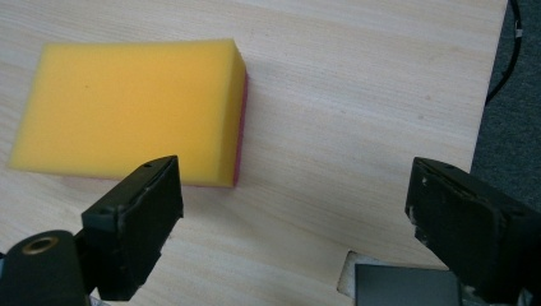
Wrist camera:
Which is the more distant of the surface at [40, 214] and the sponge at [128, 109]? The surface at [40, 214]
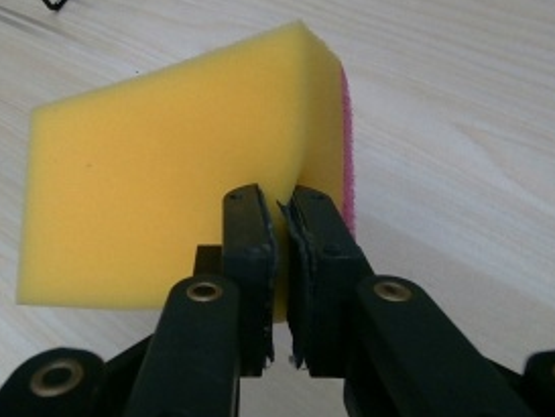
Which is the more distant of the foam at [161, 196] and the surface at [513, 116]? The surface at [513, 116]
